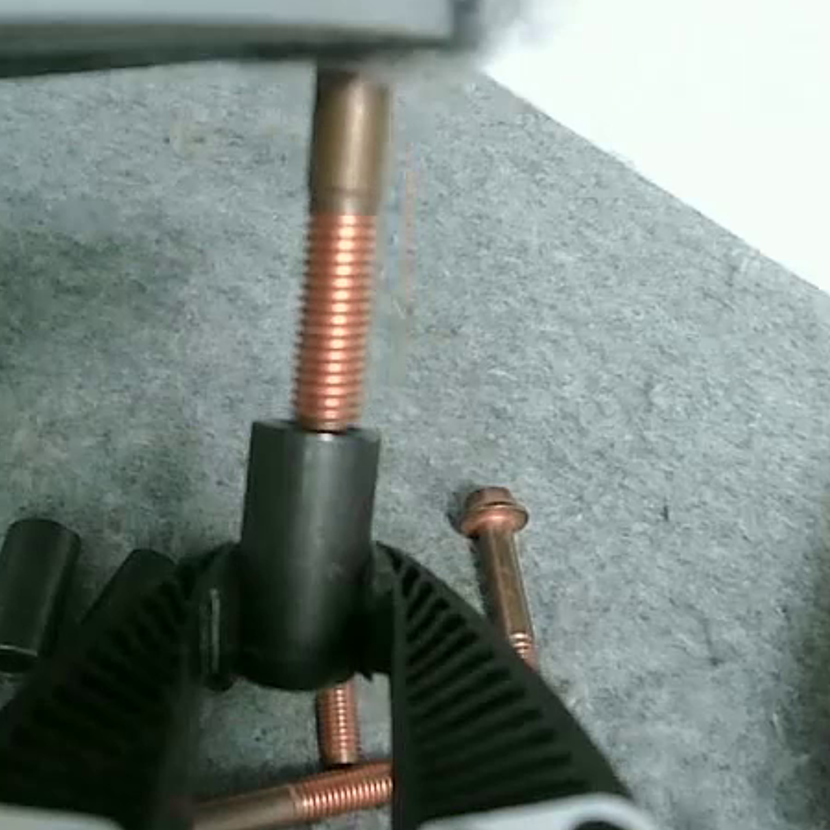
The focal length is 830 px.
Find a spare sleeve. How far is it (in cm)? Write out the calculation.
Position in the image: (23, 596)
Edge pixels: (3, 676), (55, 522)
Span in the image = sqrt((55 - 3)^2 + (676 - 522)^2) = 163 px
Physical span ≈ 3.6 cm
Distance from the camera = focal length * physical span / span in the image = 830 * 3.6 / 163 = 18.3 cm
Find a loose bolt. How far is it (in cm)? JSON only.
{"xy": [500, 565], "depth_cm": 23.5}
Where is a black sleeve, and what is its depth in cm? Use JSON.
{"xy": [308, 550], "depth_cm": 11.7}
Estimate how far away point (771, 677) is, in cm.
24.7
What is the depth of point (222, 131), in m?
0.364
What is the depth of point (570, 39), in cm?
44.7
